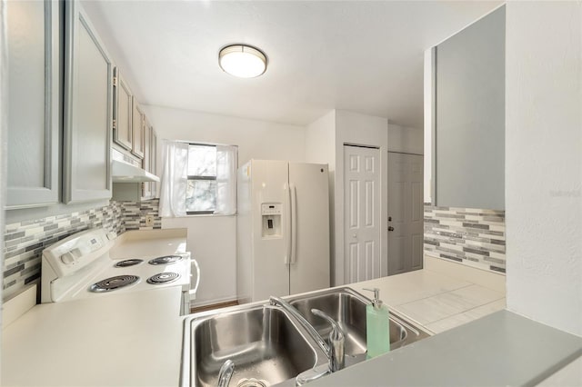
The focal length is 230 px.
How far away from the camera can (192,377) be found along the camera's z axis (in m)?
0.71

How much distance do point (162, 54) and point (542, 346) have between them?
2.30m

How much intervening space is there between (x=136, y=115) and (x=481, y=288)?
8.67ft

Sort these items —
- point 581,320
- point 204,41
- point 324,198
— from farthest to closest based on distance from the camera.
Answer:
point 324,198 > point 204,41 > point 581,320

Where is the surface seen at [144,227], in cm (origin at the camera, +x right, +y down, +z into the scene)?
(-169, 39, 268)

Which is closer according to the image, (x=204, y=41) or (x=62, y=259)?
(x=62, y=259)

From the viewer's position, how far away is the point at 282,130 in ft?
10.9

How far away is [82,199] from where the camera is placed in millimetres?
860

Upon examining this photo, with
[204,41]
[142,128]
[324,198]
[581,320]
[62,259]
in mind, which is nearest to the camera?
[581,320]

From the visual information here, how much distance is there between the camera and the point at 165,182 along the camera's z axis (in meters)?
2.72

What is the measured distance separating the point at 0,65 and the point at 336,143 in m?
2.69

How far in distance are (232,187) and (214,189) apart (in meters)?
0.24

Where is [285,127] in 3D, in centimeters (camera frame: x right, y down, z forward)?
(-7, -94, 334)

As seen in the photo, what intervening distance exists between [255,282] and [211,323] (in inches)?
51.0

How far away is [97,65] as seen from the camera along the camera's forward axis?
105cm

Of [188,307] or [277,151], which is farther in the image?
[277,151]

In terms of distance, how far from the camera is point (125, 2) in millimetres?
1242

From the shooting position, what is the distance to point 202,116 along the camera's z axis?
9.55ft

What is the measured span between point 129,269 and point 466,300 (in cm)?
213

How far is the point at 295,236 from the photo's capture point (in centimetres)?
241

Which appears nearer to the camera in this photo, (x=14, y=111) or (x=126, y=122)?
(x=14, y=111)

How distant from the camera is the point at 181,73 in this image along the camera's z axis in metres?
1.95

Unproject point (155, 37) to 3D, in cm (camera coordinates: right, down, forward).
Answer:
(-88, -101, 152)
